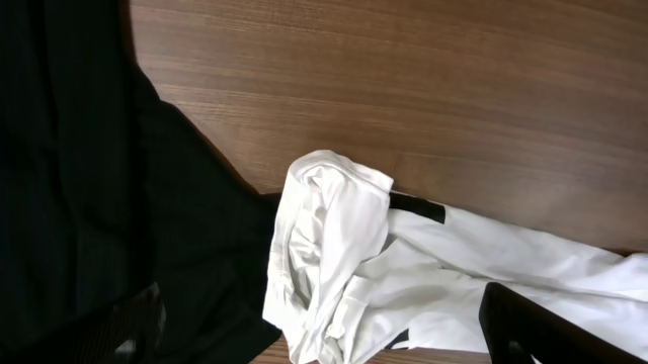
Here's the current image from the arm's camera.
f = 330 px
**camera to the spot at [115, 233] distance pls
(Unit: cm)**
Estimated at 29.6 cm.

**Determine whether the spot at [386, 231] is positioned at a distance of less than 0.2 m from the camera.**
No.

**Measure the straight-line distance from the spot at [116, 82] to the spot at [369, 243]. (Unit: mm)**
~273 mm

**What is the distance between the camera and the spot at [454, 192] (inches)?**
I'd estimate 14.0 in.

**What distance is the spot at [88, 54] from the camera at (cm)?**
About 29.1 cm.

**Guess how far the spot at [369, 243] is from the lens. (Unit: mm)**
It's roughly 298 mm from the lens.

